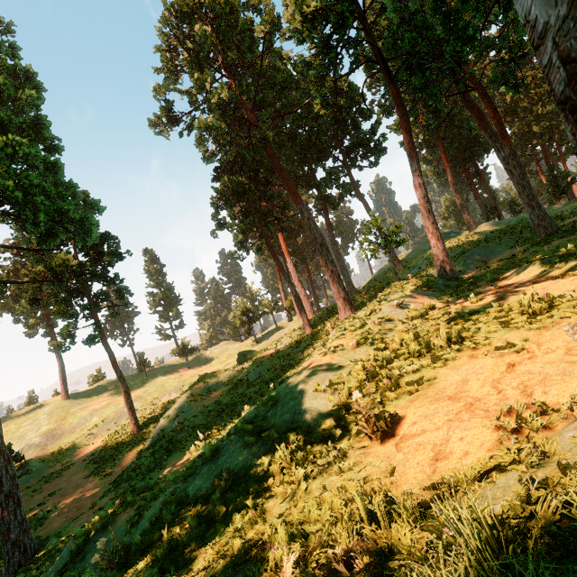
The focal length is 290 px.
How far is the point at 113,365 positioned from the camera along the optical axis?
2514 centimetres

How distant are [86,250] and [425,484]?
33241 mm

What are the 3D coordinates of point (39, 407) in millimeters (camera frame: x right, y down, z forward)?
(-37128, 17792, 42969)

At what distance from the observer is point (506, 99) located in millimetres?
52250

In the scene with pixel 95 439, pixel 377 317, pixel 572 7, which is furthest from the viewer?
pixel 95 439

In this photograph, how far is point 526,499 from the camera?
1.90 meters

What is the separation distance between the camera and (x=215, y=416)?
18219 mm

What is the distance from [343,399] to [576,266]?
8.01m

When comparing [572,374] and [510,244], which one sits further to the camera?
[510,244]

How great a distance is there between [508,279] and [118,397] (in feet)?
150

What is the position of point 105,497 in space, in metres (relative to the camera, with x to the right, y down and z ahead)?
(-9.63, 10.95, 15.14)

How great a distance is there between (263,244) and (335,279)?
727 centimetres

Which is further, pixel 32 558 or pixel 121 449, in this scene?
pixel 121 449

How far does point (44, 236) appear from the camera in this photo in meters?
17.1

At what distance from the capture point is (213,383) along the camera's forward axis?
24.3m

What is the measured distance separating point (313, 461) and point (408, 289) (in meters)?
13.2

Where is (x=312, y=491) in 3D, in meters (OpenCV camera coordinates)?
(0.33, 2.83, 4.02)

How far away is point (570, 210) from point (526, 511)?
36621mm

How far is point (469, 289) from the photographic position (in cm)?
1155

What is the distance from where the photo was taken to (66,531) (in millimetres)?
12523

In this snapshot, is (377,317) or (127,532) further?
(377,317)

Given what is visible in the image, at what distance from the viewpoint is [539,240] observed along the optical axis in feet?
68.9

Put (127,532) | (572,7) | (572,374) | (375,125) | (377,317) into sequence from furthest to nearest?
(375,125), (377,317), (127,532), (572,374), (572,7)
